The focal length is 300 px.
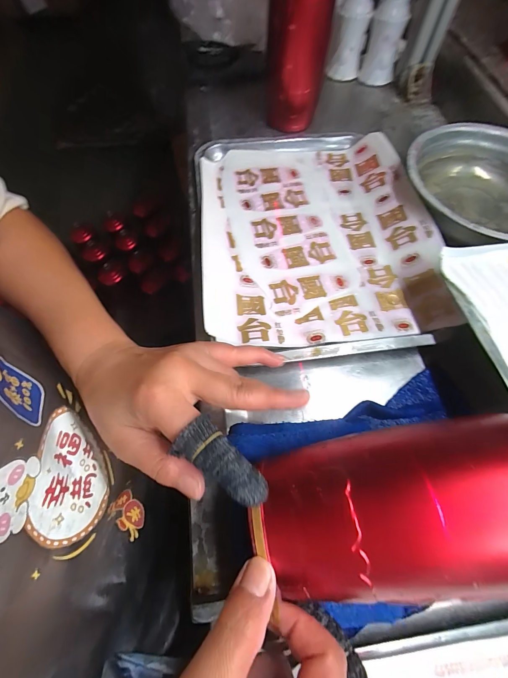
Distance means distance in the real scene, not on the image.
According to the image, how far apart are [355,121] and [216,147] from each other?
0.891ft

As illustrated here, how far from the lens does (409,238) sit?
0.352m

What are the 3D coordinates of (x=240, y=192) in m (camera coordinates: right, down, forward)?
(-0.018, -0.196, 0.400)

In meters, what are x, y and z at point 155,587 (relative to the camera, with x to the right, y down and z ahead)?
(-0.079, 0.199, 0.238)

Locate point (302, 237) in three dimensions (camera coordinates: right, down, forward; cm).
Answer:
(6.1, -12.6, 37.0)

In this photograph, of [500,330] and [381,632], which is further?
[500,330]

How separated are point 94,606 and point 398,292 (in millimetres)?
362

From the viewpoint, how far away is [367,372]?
30.3cm

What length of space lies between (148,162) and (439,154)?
1.412 metres

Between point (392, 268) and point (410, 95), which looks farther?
point (410, 95)

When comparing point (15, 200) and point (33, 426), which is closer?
point (33, 426)

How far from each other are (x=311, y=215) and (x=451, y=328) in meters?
0.213

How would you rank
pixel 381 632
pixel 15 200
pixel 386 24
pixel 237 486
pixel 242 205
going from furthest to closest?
pixel 386 24 > pixel 242 205 > pixel 15 200 > pixel 381 632 > pixel 237 486

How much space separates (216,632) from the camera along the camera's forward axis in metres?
0.130

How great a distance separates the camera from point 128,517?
211mm

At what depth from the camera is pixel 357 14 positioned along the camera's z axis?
0.483 m

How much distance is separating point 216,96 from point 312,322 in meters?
0.483

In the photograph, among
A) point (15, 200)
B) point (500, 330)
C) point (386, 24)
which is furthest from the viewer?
point (386, 24)

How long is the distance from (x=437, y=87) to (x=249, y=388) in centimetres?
70.7

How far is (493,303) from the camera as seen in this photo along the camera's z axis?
265mm

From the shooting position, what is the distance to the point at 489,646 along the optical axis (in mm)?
196

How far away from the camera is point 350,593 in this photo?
152 mm

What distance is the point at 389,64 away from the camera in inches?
19.88
